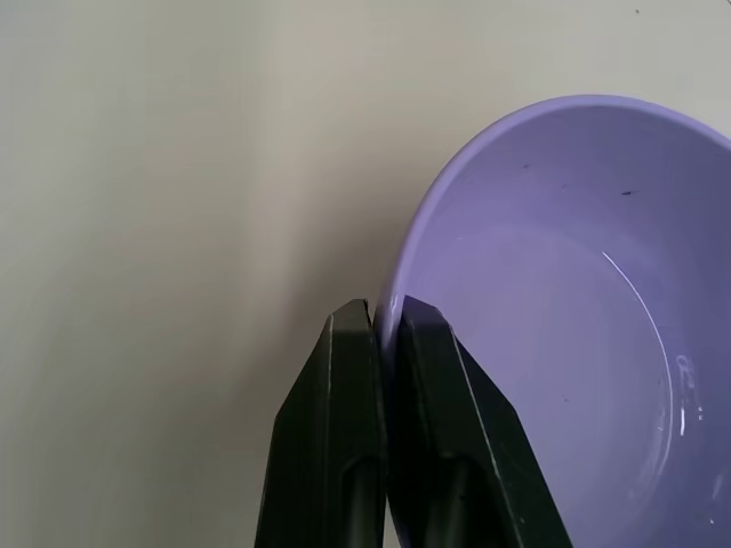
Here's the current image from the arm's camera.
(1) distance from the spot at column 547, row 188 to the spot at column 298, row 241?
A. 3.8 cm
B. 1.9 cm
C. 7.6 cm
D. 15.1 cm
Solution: C
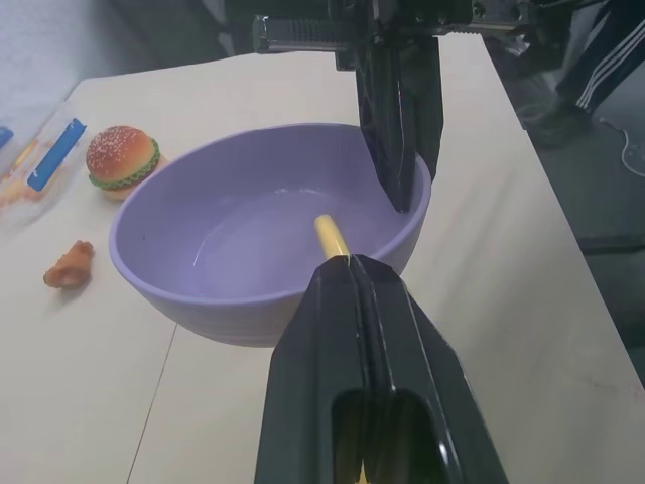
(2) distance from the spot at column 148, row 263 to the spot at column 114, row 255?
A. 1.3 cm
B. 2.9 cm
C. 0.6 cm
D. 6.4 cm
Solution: B
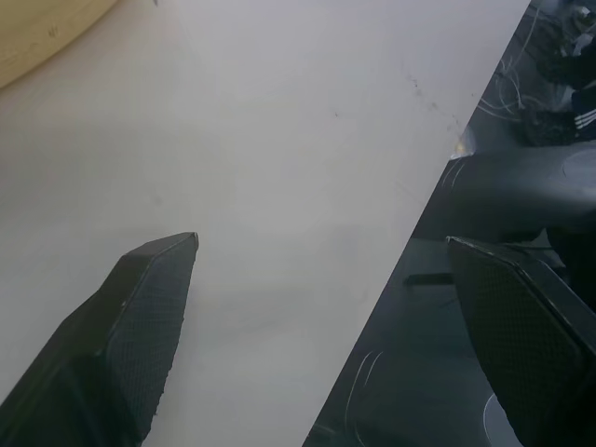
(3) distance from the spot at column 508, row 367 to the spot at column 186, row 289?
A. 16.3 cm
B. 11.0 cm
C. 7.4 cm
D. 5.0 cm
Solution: C
